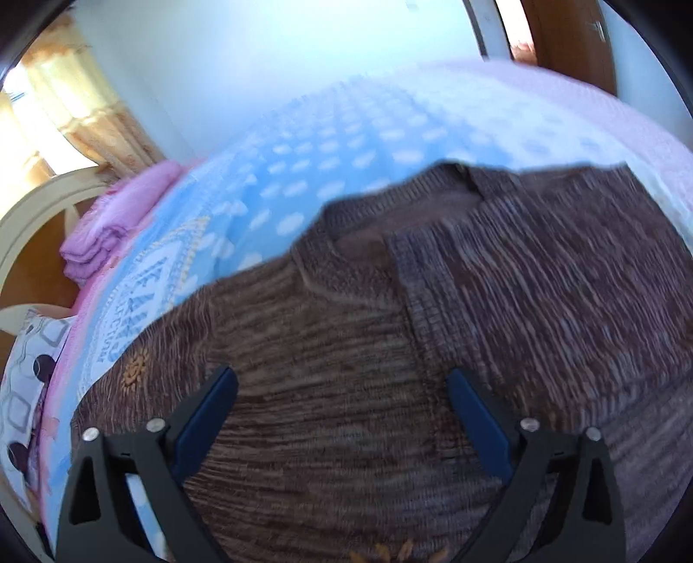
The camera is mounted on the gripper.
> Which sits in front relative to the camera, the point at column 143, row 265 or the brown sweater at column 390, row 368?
Looks like the brown sweater at column 390, row 368.
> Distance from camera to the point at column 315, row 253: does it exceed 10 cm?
yes
